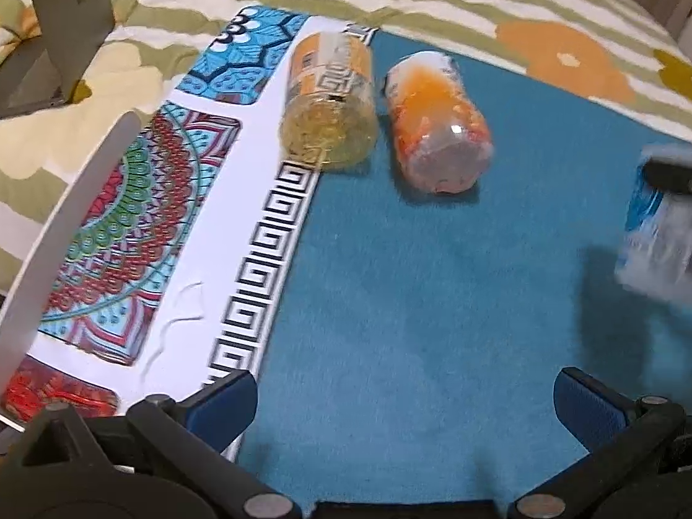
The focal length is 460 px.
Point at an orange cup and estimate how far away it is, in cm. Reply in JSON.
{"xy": [438, 123], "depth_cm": 26.2}
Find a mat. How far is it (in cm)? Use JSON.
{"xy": [415, 303], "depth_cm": 26.3}
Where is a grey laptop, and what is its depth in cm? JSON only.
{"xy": [52, 30], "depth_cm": 41.6}
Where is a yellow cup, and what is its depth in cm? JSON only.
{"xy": [331, 98], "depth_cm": 25.0}
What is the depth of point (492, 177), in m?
0.328
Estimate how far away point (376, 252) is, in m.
0.274
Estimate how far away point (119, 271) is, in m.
0.224
